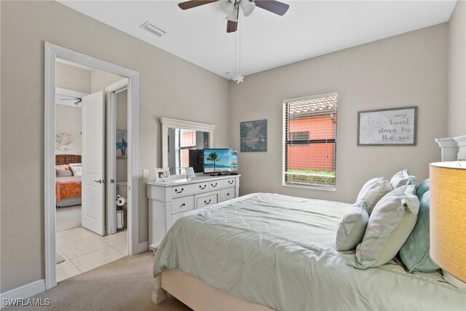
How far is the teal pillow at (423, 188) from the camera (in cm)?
149.2
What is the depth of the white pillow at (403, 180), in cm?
173.7
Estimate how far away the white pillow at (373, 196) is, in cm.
154.5
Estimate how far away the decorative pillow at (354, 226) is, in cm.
125.7
